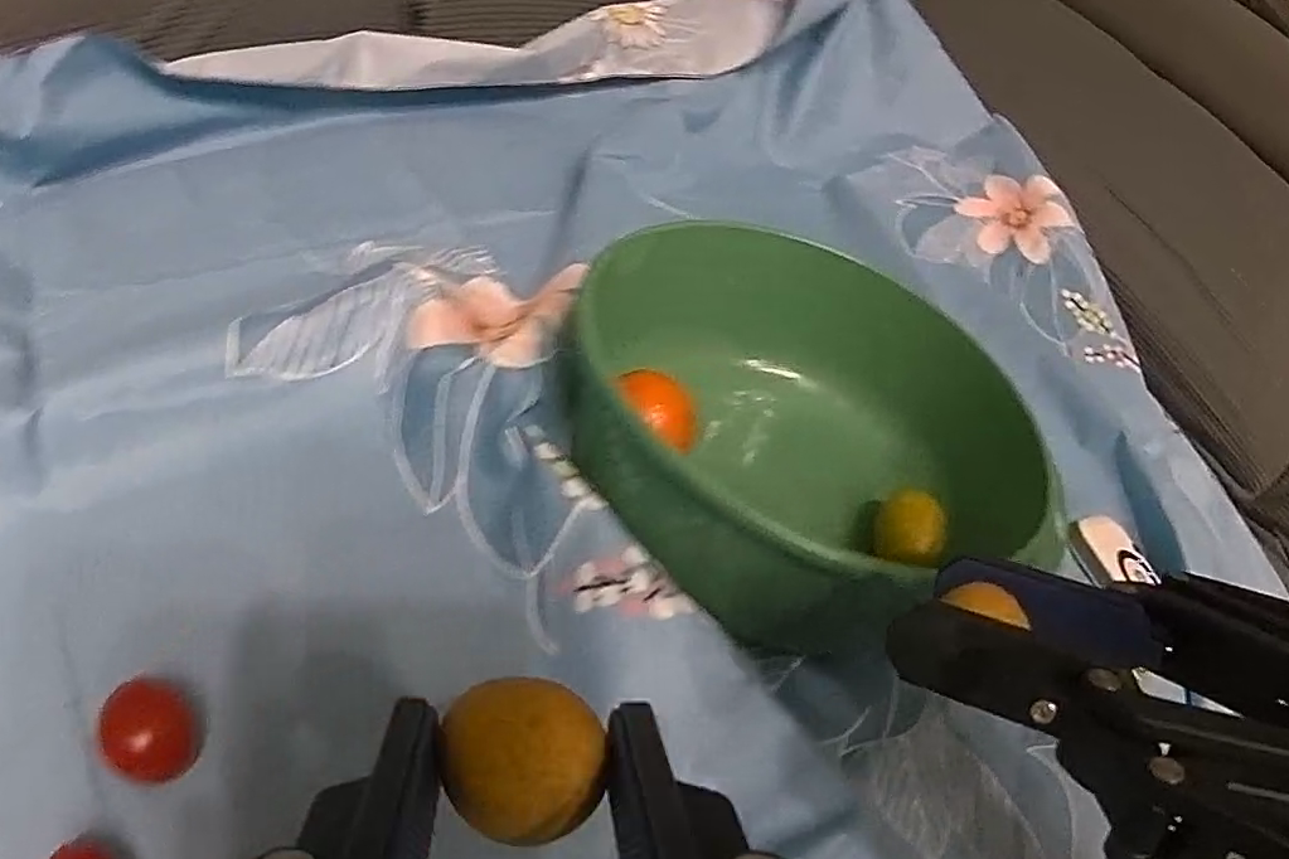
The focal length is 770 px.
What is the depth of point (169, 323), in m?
0.320
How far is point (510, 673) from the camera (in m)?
0.254
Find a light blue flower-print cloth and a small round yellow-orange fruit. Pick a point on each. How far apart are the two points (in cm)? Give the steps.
Light blue flower-print cloth: at (49, 375), depth ≈ 26.9 cm
Small round yellow-orange fruit: at (526, 745), depth ≈ 10.7 cm
Gap across the image ≈ 21.9 cm
Depth gap = 26.9 − 10.7 = 16.2 cm
Straight-line distance = √(gap across the image² + depth gap²) = √(21.9² + 16.2²) = 27.2 cm
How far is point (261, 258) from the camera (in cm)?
37.6
